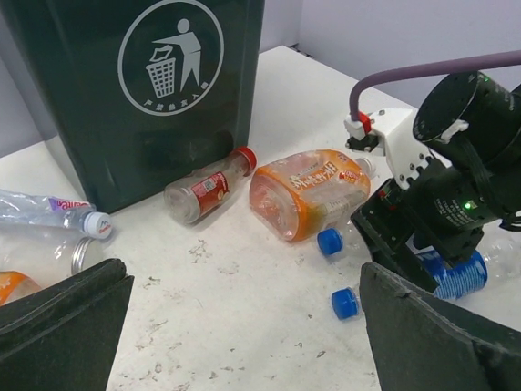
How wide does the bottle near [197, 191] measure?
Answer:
Around 52 millimeters, I'd say.
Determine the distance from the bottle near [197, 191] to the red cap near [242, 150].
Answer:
They're about 121 millimeters apart.
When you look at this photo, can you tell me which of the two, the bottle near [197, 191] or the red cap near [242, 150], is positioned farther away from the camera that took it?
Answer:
The more distant is the red cap.
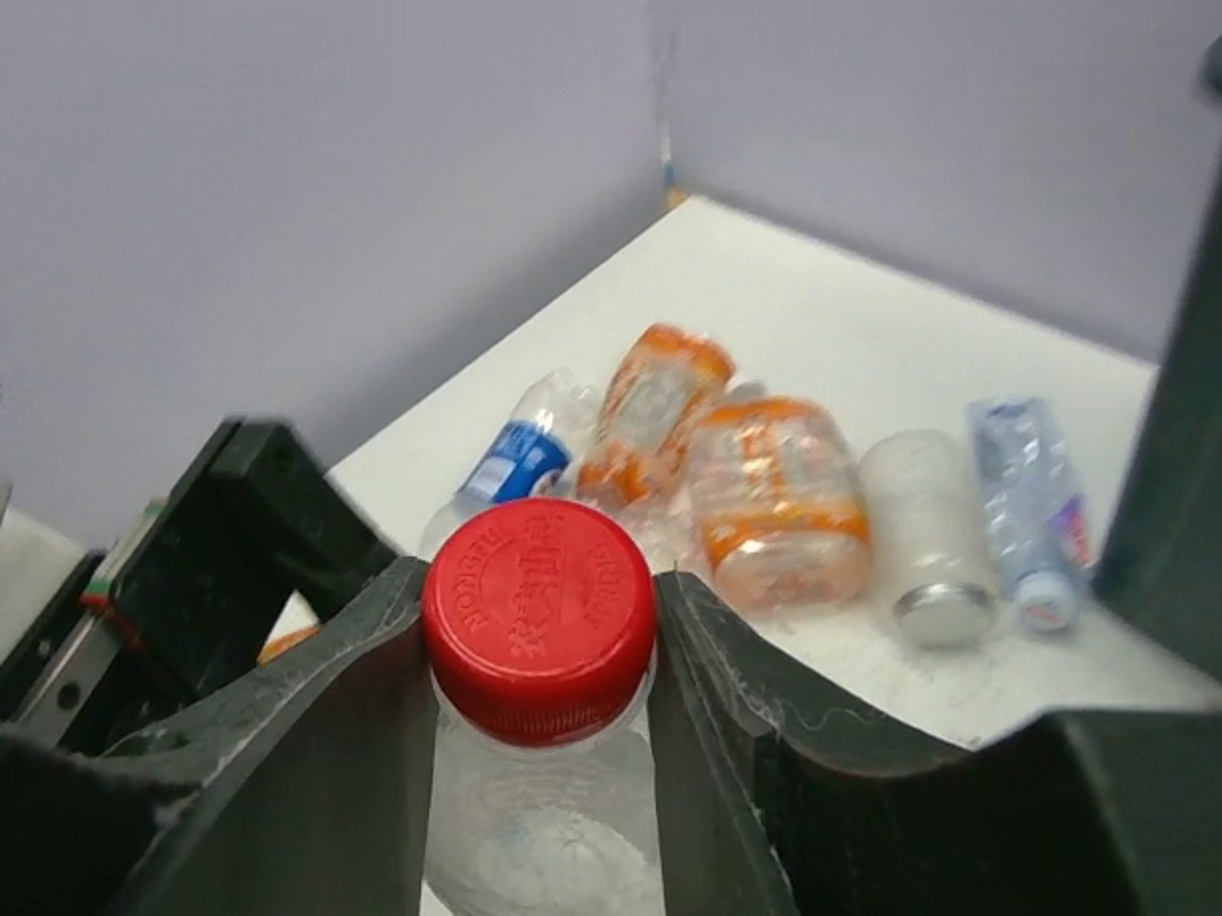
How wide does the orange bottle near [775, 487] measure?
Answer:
Around 103 millimeters, I'd say.
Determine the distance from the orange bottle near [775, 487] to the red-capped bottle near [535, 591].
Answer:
They're about 468 millimeters apart.
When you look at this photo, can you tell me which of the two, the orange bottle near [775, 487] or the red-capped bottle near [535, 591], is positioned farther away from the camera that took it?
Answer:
The more distant is the orange bottle.
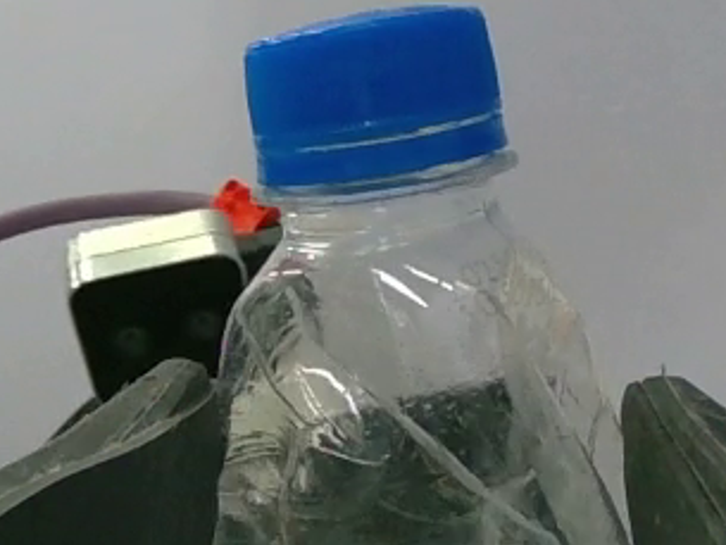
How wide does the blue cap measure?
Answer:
Around 19 millimeters, I'd say.
